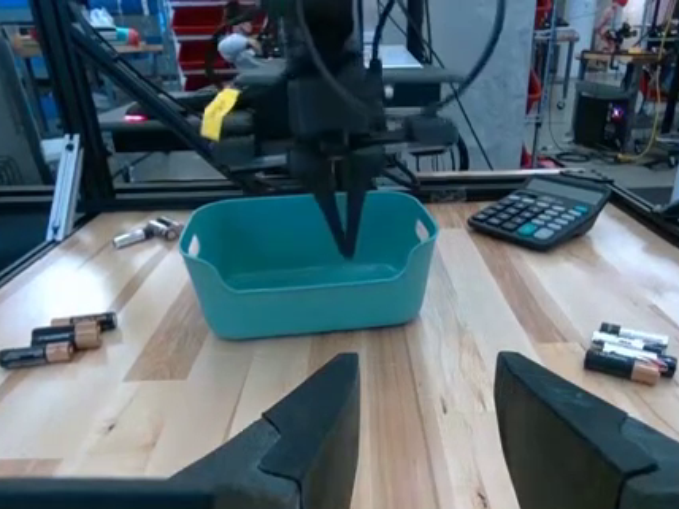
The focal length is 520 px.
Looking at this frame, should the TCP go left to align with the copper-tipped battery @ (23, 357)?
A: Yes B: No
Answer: A: Yes
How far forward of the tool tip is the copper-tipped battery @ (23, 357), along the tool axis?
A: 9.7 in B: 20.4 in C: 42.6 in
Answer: A: 9.7 in
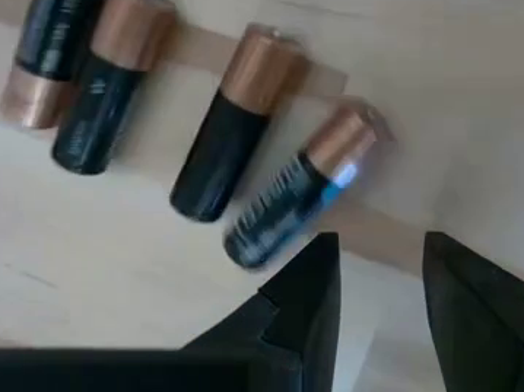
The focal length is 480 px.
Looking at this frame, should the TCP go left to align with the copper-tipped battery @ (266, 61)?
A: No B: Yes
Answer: B: Yes
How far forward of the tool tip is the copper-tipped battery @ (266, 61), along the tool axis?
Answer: 0.4 in
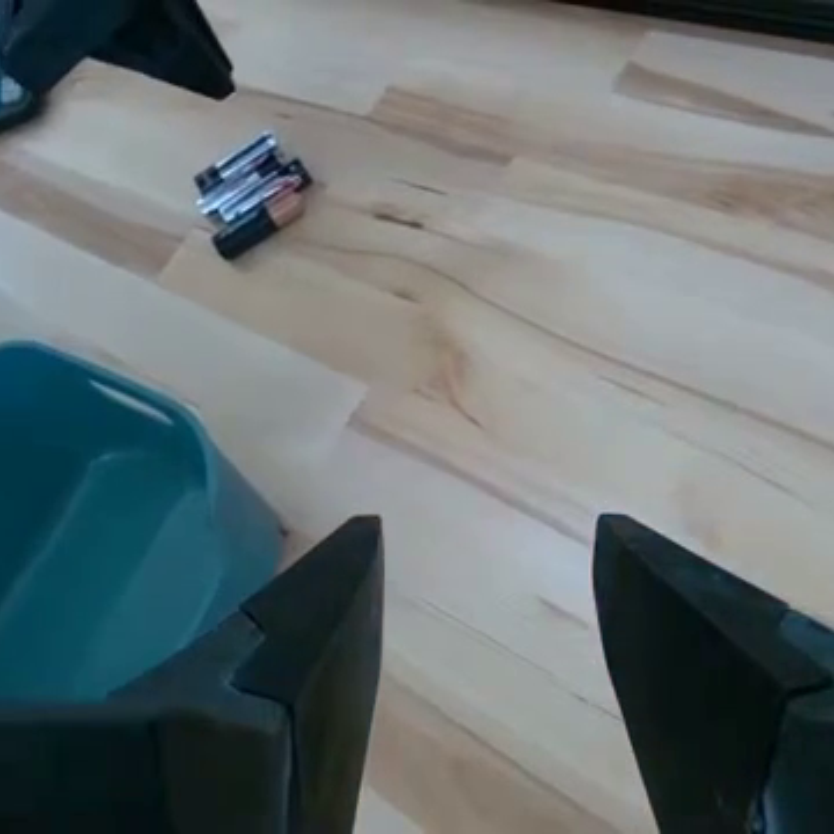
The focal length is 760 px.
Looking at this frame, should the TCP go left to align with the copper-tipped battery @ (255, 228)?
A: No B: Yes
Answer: B: Yes
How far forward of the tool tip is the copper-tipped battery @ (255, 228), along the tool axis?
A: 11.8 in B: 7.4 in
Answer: A: 11.8 in
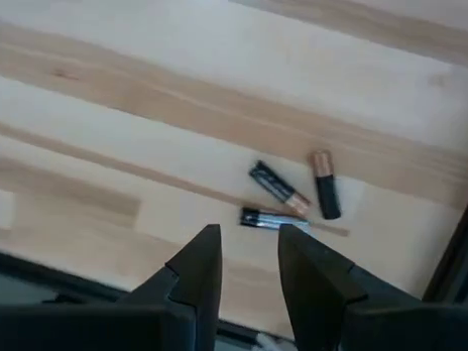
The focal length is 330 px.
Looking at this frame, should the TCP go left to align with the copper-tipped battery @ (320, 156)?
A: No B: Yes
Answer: A: No
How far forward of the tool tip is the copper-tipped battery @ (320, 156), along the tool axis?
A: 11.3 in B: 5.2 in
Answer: B: 5.2 in
